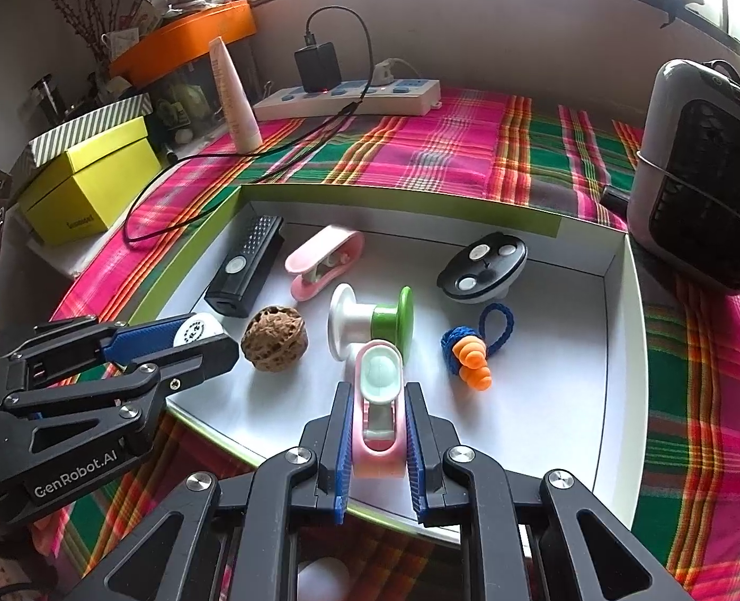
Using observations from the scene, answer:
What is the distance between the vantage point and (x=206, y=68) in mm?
378

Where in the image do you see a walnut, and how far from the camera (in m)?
[274,348], 0.136 m

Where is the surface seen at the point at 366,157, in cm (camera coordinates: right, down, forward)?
(-0.3, -12.3, 26.1)

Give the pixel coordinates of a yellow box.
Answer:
(91, 184)

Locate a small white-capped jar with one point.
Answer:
(198, 329)

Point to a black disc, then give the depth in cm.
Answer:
(483, 268), 14.4 cm

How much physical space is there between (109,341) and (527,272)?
0.713 ft

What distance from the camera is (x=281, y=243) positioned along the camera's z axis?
19.4cm

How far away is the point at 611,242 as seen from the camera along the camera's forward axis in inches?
5.12

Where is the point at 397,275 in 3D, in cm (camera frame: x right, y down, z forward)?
(1.4, -1.4, 17.4)

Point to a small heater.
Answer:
(711,178)

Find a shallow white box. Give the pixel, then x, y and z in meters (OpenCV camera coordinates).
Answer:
(626,337), at (0.109, 0.015, 0.107)

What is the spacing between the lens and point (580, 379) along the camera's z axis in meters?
0.12

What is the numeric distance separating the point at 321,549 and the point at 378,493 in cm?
3.4

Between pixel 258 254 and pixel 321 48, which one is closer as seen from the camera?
pixel 258 254

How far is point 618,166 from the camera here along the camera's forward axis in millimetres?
221

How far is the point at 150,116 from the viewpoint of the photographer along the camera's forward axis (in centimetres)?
39.4

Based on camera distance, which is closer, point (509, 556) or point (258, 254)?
point (509, 556)

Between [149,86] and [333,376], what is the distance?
22.37 inches

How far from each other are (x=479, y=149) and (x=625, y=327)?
0.666 ft

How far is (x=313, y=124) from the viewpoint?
0.35 meters

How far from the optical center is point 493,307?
0.457ft

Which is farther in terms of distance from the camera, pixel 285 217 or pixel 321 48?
pixel 321 48
